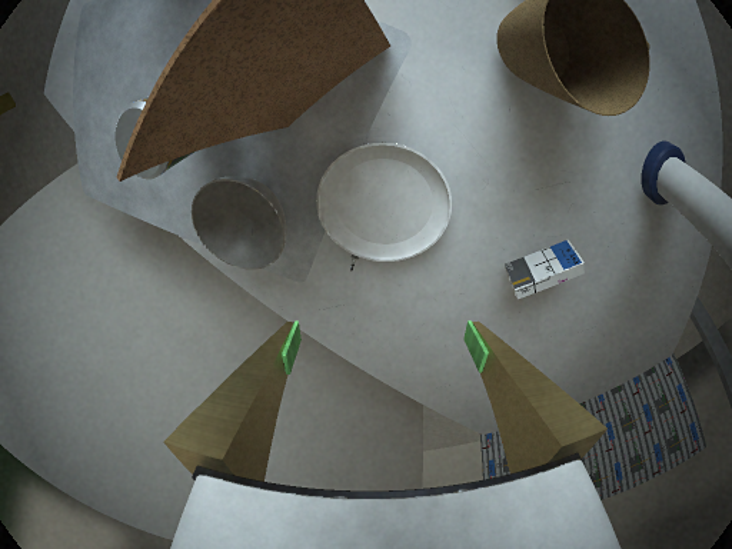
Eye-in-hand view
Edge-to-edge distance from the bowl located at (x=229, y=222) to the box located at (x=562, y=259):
0.272 m
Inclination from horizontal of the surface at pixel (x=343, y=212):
2°
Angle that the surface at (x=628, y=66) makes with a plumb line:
2°
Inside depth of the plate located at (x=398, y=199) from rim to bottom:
0.010 m
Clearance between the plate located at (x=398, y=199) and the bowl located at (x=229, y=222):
0.037 m
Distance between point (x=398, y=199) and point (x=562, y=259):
0.222 m
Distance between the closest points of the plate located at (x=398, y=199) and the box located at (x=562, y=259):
0.109 m
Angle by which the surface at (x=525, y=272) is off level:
90°
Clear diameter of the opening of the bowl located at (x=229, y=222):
0.112 m
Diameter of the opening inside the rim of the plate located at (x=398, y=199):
0.143 m
